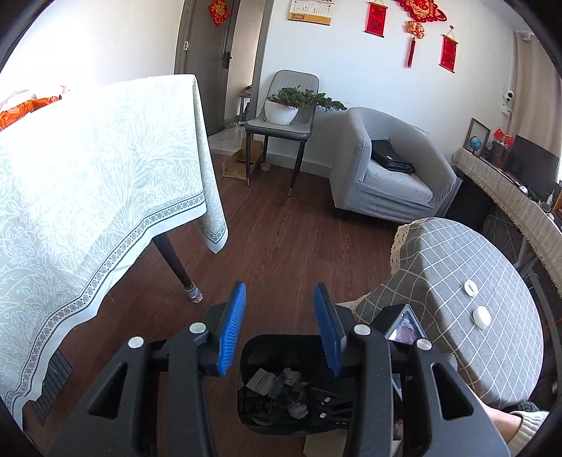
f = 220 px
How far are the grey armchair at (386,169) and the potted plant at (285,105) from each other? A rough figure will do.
~72 centimeters
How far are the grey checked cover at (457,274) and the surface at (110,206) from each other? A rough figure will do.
~57 centimeters
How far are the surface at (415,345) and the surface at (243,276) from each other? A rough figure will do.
~84 centimeters
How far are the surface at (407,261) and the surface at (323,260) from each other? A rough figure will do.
~65 centimeters
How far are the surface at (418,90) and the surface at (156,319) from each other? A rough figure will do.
~209 centimeters
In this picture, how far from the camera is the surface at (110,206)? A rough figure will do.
~23 centimeters
